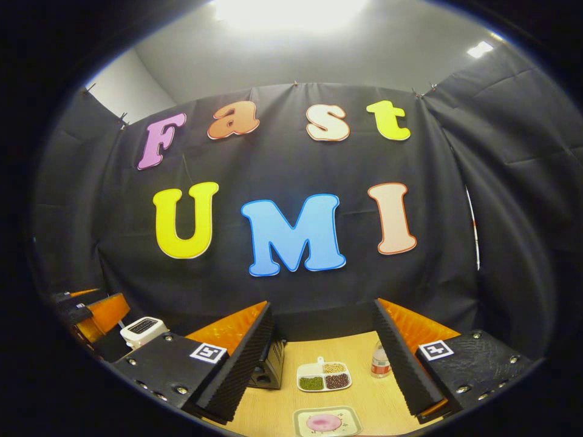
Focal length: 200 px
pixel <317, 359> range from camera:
0.470 metres.
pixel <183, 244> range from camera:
0.635 metres.
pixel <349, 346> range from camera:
0.534 metres.
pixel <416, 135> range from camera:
0.656 metres.
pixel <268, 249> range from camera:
0.633 metres.
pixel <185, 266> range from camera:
0.632 metres.
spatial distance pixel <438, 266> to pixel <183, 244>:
0.990 metres.
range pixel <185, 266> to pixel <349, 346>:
0.689 metres.
